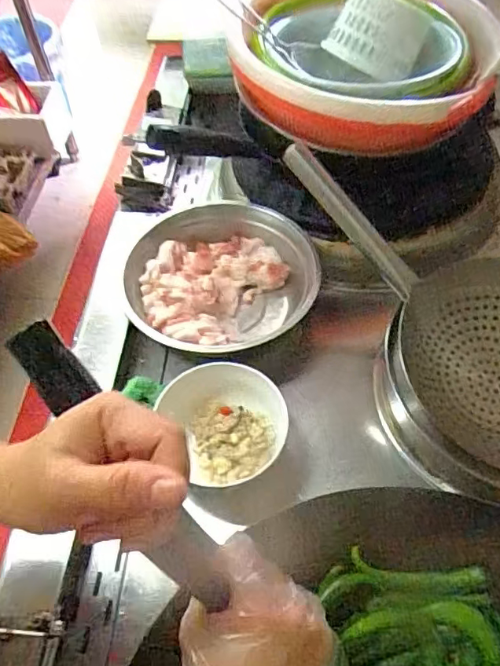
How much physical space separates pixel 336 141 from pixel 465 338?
0.312 m

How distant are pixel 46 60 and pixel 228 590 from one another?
2128 mm

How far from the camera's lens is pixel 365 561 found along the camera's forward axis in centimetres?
42.9

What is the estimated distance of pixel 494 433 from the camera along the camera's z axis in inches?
24.84

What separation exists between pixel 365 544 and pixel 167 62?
40.68 inches

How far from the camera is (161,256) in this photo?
0.766m

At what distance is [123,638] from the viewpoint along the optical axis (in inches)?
20.74

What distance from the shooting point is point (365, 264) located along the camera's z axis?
2.551 ft

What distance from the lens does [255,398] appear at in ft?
2.103

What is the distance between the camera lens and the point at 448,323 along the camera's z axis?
2.267ft

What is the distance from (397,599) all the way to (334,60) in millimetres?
711

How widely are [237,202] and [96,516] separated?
2.085 ft

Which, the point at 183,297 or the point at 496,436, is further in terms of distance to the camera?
the point at 183,297

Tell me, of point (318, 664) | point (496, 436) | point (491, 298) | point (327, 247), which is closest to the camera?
point (318, 664)

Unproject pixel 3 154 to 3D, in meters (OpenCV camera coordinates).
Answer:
(-0.843, -0.612, 1.784)

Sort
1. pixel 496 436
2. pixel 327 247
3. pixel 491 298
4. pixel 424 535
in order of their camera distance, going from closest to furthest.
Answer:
pixel 424 535 < pixel 496 436 < pixel 491 298 < pixel 327 247

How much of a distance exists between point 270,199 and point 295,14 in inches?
11.94

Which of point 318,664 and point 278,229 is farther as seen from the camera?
point 278,229

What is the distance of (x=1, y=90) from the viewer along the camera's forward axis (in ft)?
6.180

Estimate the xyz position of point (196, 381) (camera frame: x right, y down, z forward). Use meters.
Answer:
(-0.067, 0.060, 0.647)

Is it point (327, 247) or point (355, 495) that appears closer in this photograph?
point (355, 495)

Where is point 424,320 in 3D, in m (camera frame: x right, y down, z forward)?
(0.227, -0.016, 0.680)

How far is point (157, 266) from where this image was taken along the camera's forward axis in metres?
0.761
